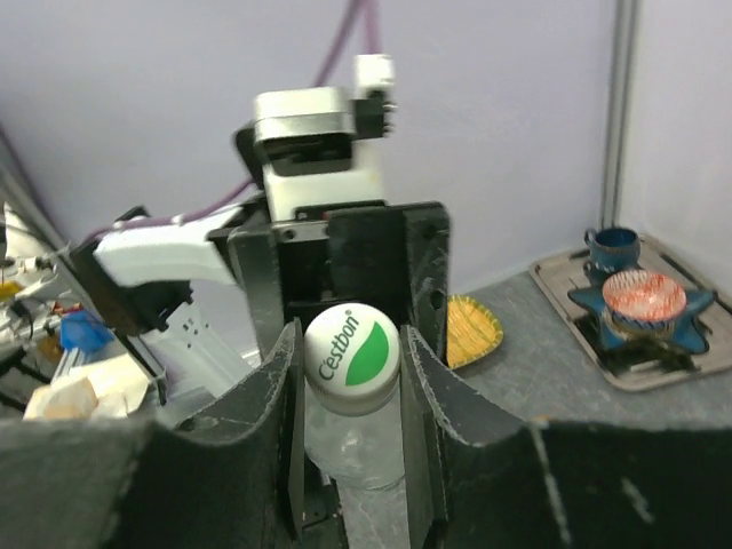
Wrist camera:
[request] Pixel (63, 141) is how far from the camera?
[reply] 658 mm.
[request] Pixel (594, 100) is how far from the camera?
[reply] 833 mm.
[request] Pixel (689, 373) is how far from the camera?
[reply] 652 mm.
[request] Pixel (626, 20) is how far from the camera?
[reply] 743 mm.
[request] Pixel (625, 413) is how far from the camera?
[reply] 638 mm.
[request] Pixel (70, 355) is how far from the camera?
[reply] 1066 mm.
